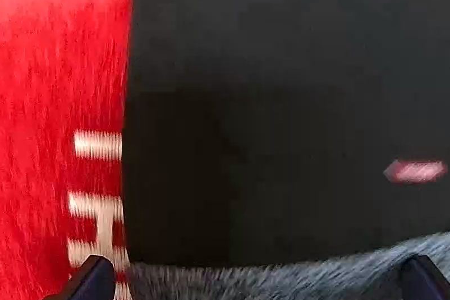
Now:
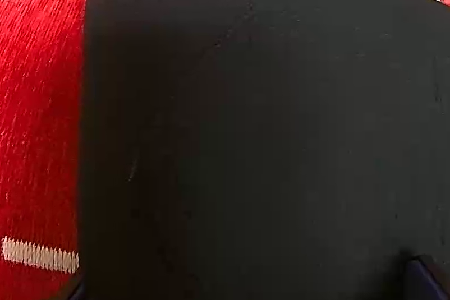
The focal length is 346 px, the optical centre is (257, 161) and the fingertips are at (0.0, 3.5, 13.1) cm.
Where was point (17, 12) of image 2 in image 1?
[74, 14]
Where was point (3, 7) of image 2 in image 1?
[62, 12]
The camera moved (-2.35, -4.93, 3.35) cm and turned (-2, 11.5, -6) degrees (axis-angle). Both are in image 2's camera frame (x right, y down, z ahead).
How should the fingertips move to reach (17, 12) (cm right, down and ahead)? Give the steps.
Same point in image 1: (74, 14)
Lens distortion: too large to triangulate
Estimated depth ≈ 11.6 cm
Right of the camera ≈ -10.7 cm
Down from the camera ≈ -6.7 cm
From the fingertips = (right, down, depth) - fingertips = (-10.7, -6.7, 11.6) - (0.0, 3.5, 13.1) = (-10.7, -10.2, -1.5) cm
If I closed now, would that point be between the fingertips? no
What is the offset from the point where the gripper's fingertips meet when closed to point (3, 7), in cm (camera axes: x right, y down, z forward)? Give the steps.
Same point in image 1: (62, 12)
Lens distortion: too large to triangulate
Estimated depth ≈ 11.3 cm
Right of the camera ≈ -11.5 cm
Down from the camera ≈ -7.0 cm
From the fingertips = (right, down, depth) - fingertips = (-11.5, -7.0, 11.3) - (0.0, 3.5, 13.1) = (-11.5, -10.5, -1.8) cm
If I closed now, would that point be between the fingertips? no
